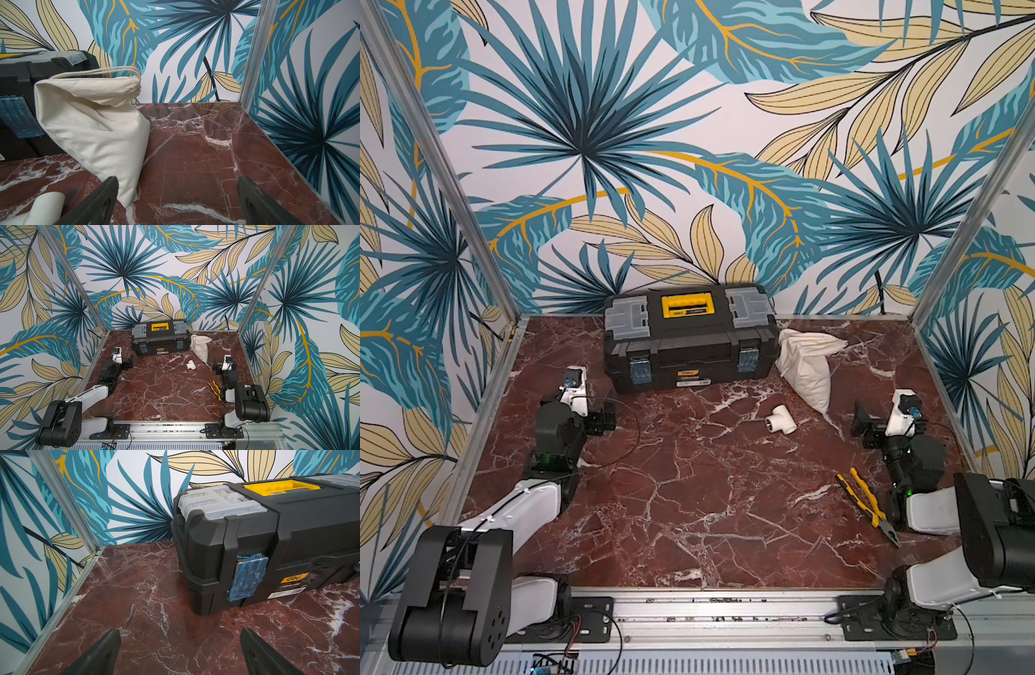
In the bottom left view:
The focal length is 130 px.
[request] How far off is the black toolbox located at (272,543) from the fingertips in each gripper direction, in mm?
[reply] Right: 118 millimetres; up: 35 millimetres; forward: 90 millimetres
